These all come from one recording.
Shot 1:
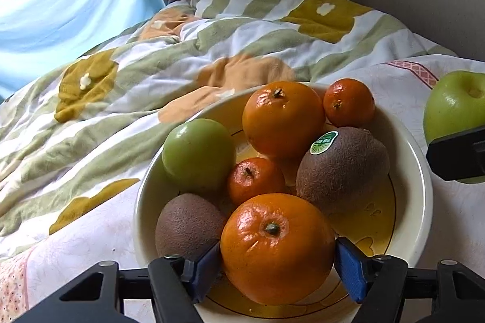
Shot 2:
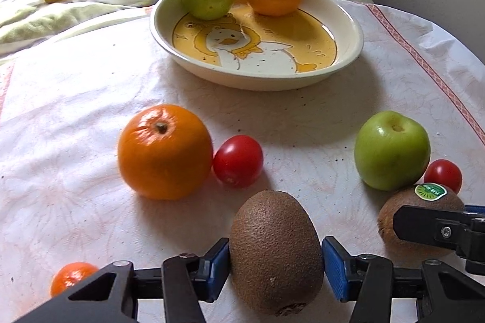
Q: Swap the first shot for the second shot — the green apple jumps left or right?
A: right
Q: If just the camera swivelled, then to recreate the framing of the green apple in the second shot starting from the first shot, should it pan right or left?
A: left
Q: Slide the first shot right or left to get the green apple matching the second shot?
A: right
